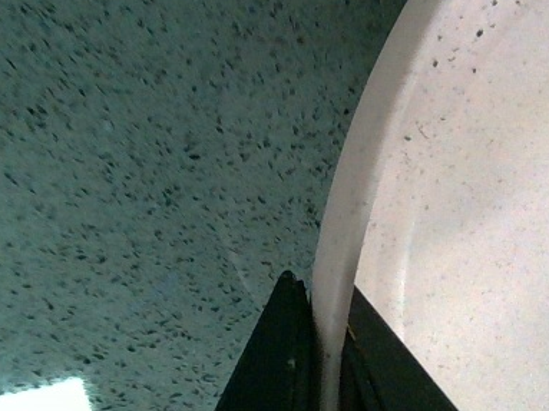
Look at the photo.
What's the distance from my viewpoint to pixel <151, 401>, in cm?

18.4cm

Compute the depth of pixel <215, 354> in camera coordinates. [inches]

7.3in

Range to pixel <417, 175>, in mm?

116mm

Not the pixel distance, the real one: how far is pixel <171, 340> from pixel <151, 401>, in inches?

0.8in

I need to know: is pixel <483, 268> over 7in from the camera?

no

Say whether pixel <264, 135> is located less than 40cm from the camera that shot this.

yes

